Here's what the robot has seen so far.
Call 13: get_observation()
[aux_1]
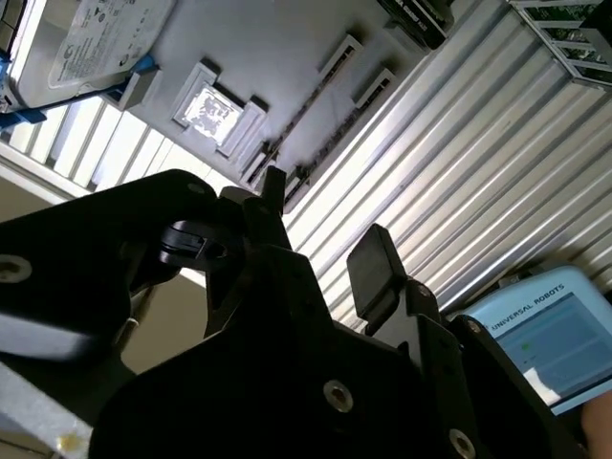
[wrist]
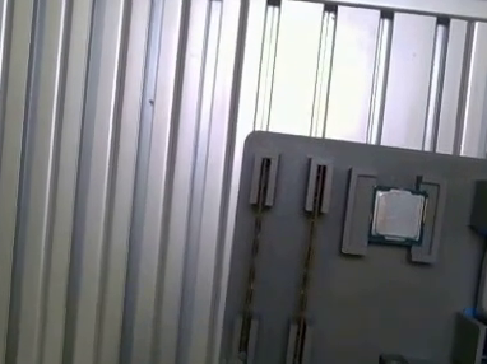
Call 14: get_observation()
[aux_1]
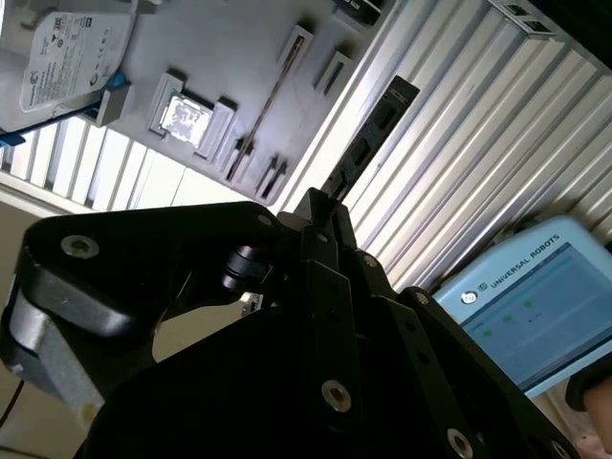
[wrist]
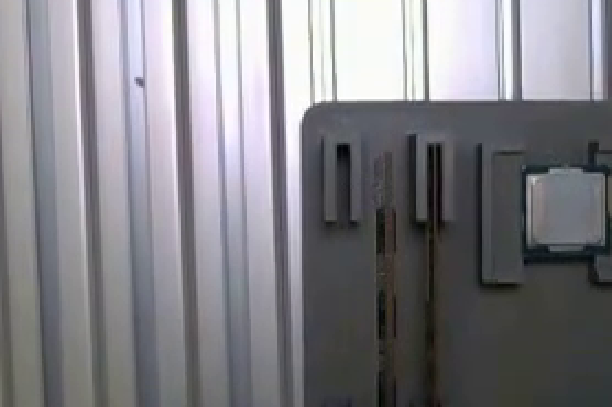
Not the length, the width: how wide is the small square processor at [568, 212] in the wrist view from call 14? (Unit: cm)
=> 3.3
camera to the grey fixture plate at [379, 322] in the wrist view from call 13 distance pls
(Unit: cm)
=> 34.7
